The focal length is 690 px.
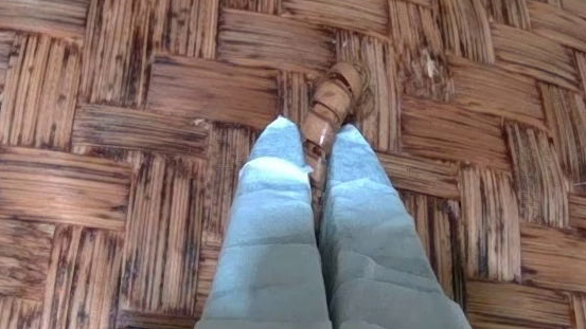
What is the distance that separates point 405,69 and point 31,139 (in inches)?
3.13

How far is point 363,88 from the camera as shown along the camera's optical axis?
0.15 m

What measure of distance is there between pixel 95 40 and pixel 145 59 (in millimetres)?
11

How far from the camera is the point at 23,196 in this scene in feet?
0.39

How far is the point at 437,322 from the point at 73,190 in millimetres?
67

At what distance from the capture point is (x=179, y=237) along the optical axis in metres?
0.12

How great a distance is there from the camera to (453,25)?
16.3 cm

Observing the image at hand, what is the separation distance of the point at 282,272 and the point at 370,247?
0.052 ft

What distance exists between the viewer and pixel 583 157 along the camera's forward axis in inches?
6.26

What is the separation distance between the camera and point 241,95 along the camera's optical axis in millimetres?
138

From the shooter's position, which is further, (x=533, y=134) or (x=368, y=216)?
(x=533, y=134)

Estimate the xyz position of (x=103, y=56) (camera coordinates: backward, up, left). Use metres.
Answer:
(-0.135, 0.021, 0.038)

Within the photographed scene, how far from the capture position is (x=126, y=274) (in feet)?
0.39

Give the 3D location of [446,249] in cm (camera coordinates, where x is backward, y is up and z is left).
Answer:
(-13.7, -1.7, -3.0)

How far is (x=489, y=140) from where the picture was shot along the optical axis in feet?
0.50

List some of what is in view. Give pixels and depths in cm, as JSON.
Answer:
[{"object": "small dark loop handle", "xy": [336, 98], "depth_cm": 14.2}]
